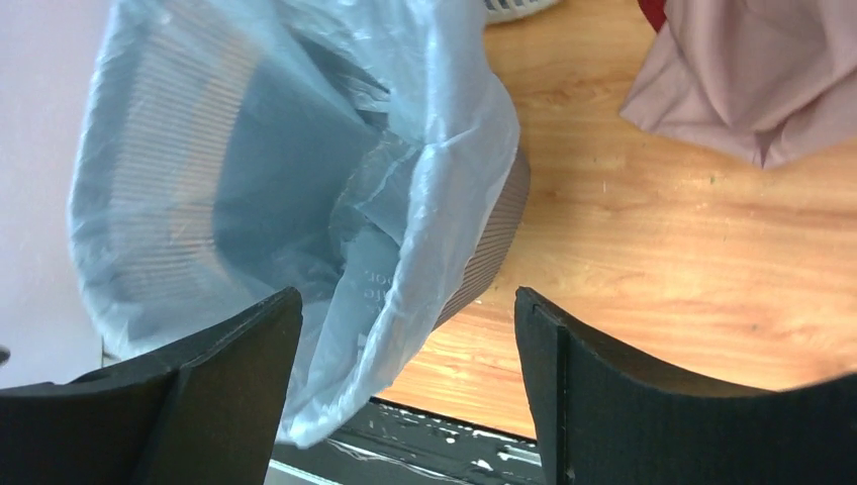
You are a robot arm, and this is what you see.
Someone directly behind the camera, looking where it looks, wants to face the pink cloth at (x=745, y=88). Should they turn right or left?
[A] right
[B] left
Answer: A
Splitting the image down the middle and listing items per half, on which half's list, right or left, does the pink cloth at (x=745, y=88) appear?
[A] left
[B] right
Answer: B
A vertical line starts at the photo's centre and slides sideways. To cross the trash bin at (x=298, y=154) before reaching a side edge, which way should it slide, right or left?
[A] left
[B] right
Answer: A
